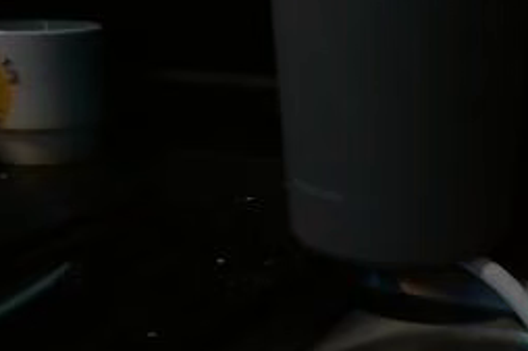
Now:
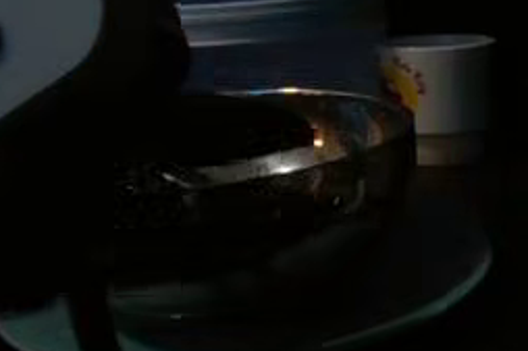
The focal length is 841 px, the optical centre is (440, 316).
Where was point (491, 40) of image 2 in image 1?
[97, 26]
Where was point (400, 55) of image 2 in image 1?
out of view
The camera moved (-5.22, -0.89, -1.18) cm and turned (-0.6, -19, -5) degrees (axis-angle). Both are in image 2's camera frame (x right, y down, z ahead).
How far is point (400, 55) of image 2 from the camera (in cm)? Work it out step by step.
Match in image 1: out of view, so can't triangulate
Estimated depth ≈ 56.8 cm
